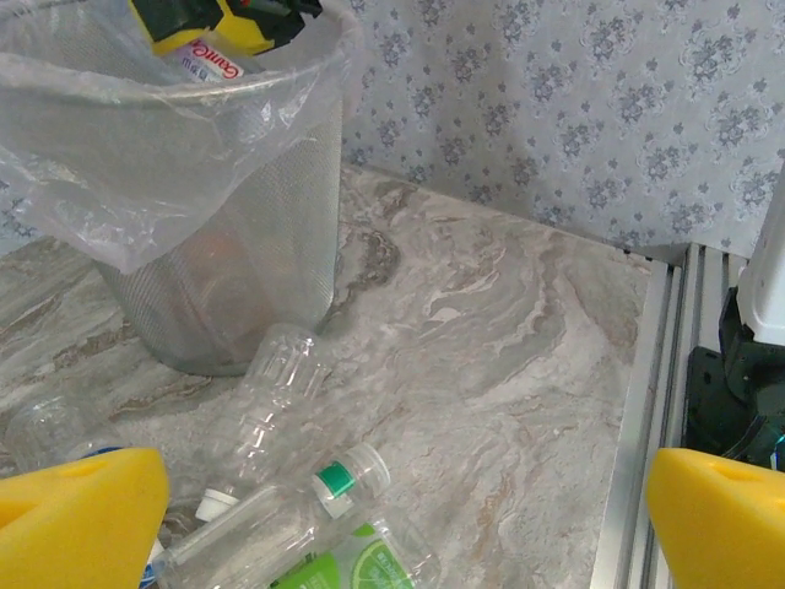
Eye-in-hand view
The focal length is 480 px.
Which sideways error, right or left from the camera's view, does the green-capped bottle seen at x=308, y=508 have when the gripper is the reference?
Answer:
Left.
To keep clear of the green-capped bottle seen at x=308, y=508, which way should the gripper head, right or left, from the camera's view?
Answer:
Right.
